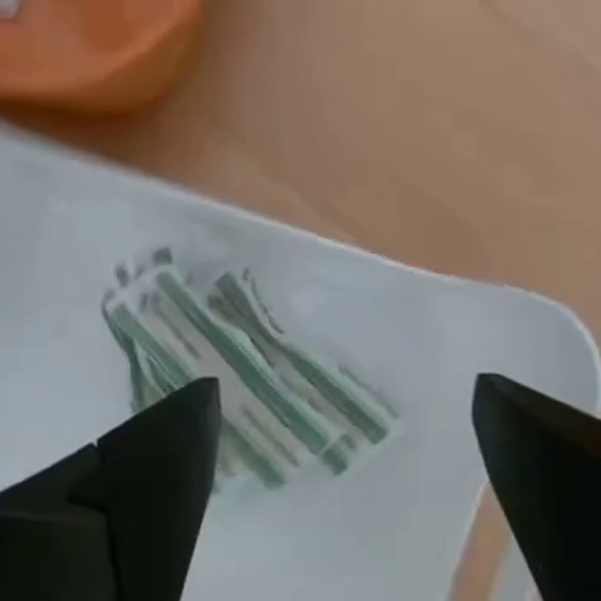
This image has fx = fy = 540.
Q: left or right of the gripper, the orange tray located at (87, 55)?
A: To reach the orange tray located at (87, 55), the hand has to go left.
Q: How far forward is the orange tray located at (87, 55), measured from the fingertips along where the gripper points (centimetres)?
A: Depth-wise, along the approach, the orange tray located at (87, 55) lies in front of the fingers by 3.9 cm.
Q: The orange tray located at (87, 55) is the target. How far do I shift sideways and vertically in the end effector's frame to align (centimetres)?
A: To line the gripper up with the orange tray located at (87, 55) in its own frame, it should move 5.7 cm to the left and 6.5 cm up.
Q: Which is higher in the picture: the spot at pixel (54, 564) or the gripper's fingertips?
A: The gripper's fingertips are higher in the picture.
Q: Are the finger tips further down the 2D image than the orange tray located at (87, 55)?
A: Yes.
